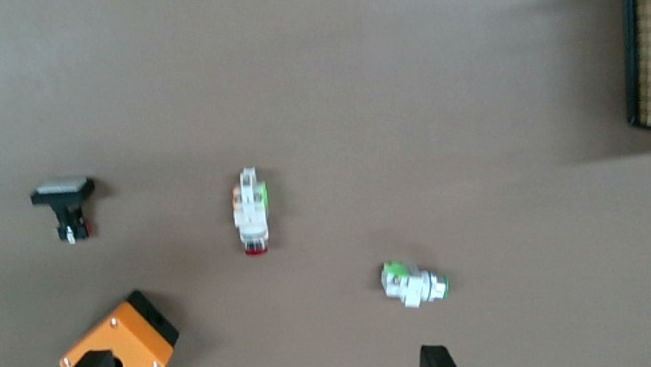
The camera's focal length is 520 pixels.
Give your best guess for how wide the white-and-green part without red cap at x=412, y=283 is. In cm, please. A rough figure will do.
4 cm
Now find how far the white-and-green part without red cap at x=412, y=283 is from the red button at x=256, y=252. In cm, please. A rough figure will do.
16 cm
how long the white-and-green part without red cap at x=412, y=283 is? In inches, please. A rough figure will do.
3 in
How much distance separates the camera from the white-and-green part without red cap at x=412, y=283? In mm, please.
510 mm
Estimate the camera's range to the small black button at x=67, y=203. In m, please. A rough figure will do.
0.50 m
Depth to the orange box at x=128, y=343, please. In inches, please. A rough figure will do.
19 in
